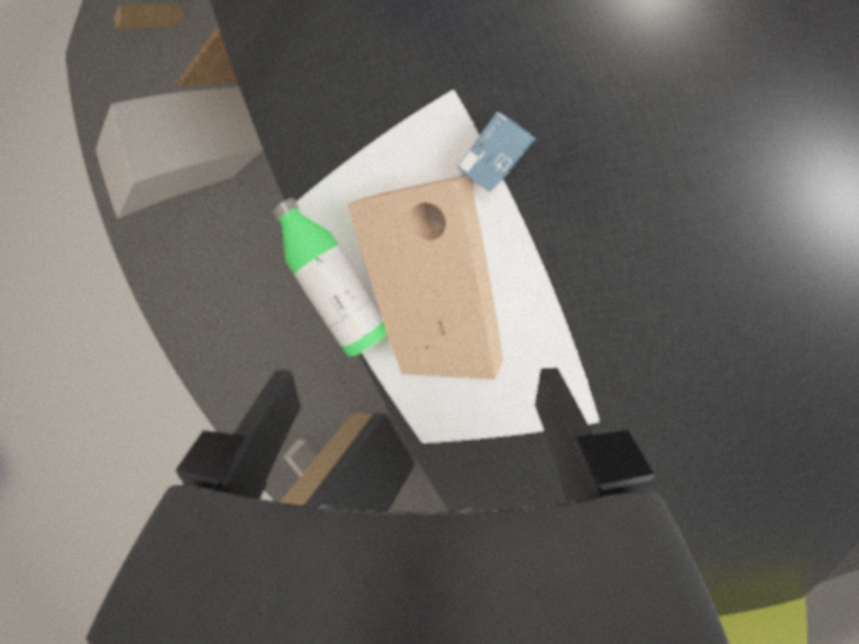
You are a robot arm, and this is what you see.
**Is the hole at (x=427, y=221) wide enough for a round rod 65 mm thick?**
no

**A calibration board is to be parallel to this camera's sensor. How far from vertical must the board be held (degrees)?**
51 degrees

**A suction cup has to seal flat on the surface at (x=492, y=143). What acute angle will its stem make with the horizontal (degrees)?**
90 degrees

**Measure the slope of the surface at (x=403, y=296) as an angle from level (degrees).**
0 degrees

